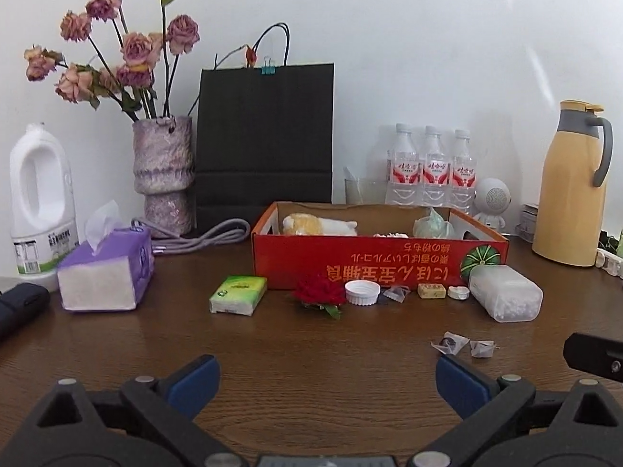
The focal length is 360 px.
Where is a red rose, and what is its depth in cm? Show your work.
Location: (315, 289)
Opposite edges: (296, 288), (345, 291)
Apparent size = sqrt((345 - 296)**2 + (291 - 288)**2) = 49 px
True size ~ 5.2 cm
Distance = focal length * true size / apparent size = 360 * 5.2 / 49 = 38.2 cm
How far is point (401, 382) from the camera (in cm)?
27.0
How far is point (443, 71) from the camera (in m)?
0.64
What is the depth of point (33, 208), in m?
0.36
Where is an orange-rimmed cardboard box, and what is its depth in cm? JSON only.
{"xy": [283, 259], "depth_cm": 41.7}
